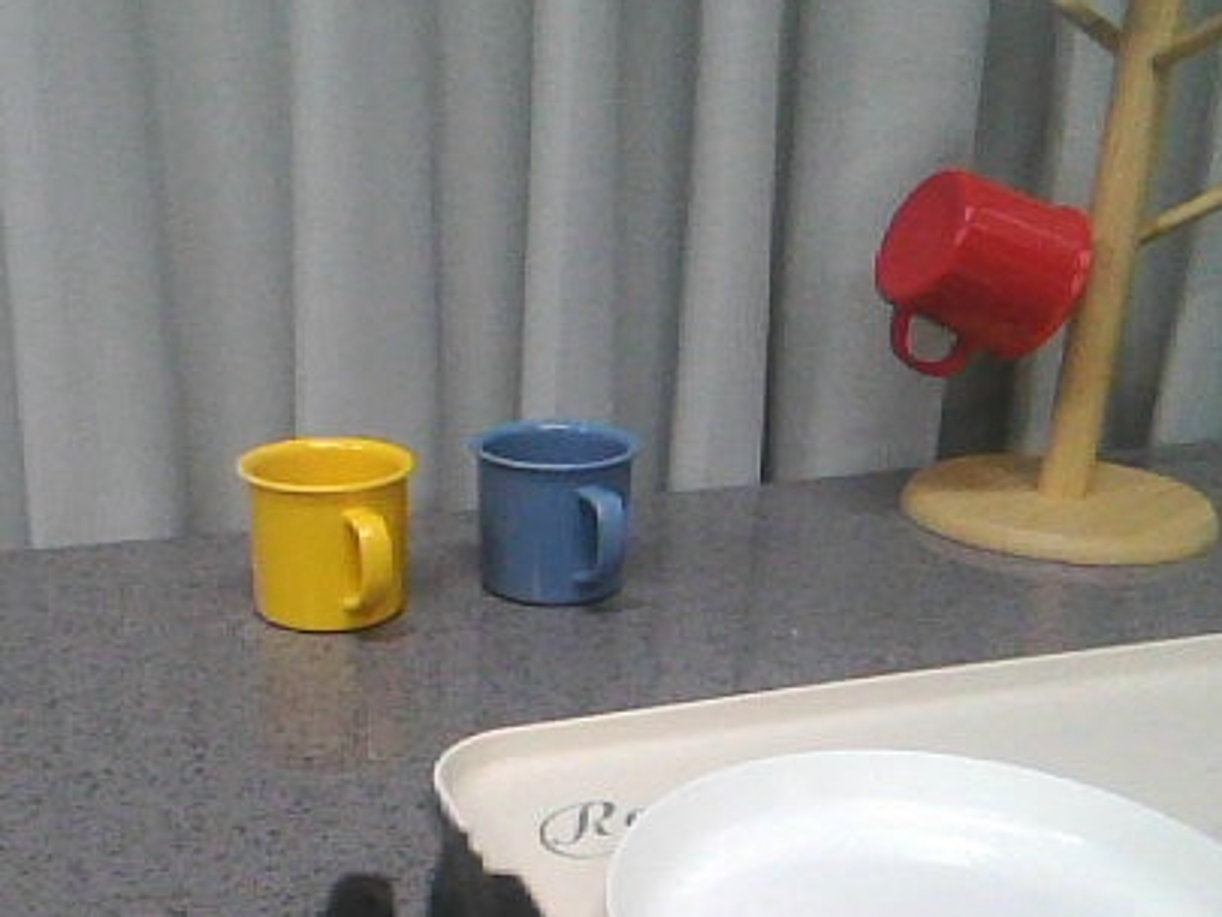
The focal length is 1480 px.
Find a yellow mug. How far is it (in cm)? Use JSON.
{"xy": [330, 496], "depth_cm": 61.7}
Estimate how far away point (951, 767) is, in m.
0.480
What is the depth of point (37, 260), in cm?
69.9
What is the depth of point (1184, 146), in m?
0.845
